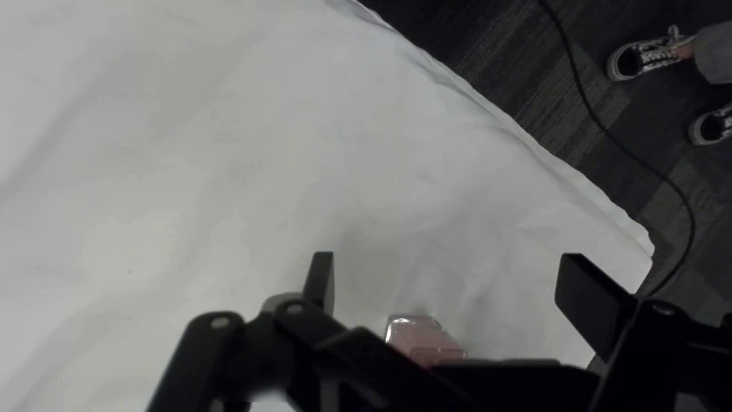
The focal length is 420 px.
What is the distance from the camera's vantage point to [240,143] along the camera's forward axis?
20.0 centimetres

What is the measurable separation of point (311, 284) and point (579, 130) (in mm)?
1329

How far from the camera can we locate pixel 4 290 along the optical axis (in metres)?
0.188

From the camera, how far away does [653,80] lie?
1.286 meters

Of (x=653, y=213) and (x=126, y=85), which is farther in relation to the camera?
(x=653, y=213)

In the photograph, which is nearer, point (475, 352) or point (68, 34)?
point (68, 34)

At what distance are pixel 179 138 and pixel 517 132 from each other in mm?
175

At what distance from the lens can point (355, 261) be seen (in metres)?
0.215

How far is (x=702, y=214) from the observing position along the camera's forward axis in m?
1.361

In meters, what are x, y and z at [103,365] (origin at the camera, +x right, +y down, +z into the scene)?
(-0.125, 0.074, 0.198)

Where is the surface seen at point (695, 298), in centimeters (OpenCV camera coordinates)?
(108.6, 29.8, 139.5)

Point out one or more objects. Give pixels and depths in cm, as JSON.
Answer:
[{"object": "glassy pink bottle", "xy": [420, 337], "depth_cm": 19.6}]

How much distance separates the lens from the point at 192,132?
0.644ft

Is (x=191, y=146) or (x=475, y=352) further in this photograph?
(x=475, y=352)

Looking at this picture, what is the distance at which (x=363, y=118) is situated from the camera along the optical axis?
20.9 centimetres

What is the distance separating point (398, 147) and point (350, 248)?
5.7 centimetres

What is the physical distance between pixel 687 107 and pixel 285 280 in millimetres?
1555

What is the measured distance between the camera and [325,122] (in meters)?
0.206
